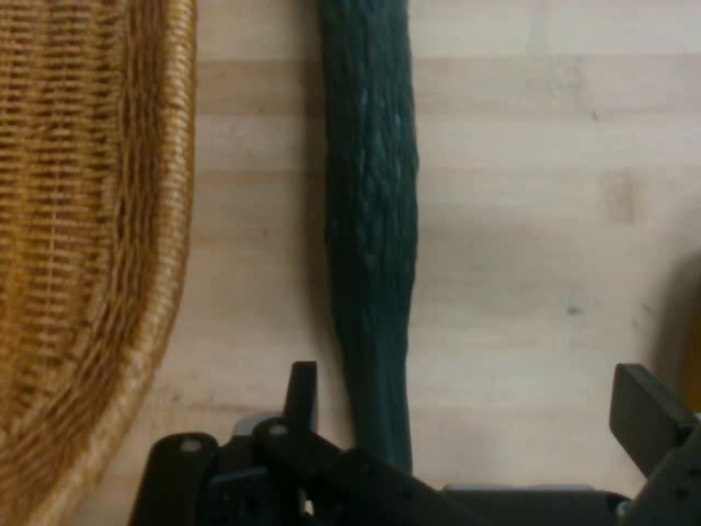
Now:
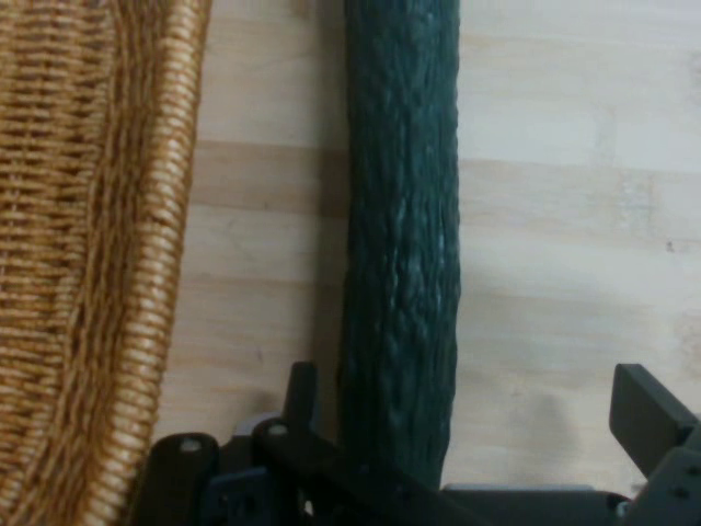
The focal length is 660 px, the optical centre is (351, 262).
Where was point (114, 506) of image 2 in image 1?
[164, 304]
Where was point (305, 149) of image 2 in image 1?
[288, 61]
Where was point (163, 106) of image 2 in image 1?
[169, 21]
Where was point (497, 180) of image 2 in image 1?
[449, 73]
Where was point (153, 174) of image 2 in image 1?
[167, 72]
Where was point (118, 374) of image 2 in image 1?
[157, 217]
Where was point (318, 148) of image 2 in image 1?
[299, 59]
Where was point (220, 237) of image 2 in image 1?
[226, 139]
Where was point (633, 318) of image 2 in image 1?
[565, 177]
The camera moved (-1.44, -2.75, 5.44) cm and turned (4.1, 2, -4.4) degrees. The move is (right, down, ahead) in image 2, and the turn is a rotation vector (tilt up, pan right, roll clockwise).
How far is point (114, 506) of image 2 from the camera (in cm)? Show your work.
Match in image 1: (164, 304)
Lens distortion: small
Corrected for the turn = (164, 304) rotated by (-4.1, -2, 4.4) degrees = (133, 337)
Disparity in y = 337 − 506 = -169 px
Pixels from centre = 337 − 262 = 75 px
Depth = (focal length × move down − pixels from centre × move ahead) / disparity = (660 × (-2.75) − 75 × 5.44) / (-169) = (-1815 − 408) / (-169) = -2223 / (-169) = 13.2 cm
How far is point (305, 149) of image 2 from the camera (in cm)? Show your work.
Match in image 1: (288, 61)
Lens distortion: small
Corrected for the turn = (288, 61) rotated by (-4.1, -2, 4.4) degrees = (280, 106)
Disparity in y = 106 − 149 = -43 px
Pixels from centre = 106 − 262 = -156 px
Depth = (focal length × move down − pixels from centre × move ahead) / disparity = (660 × (-2.75) − (-156) × 5.44) / (-43) = (-1815 − (-848.64)) / (-43) = -966.36 / (-43) = 22.5 cm
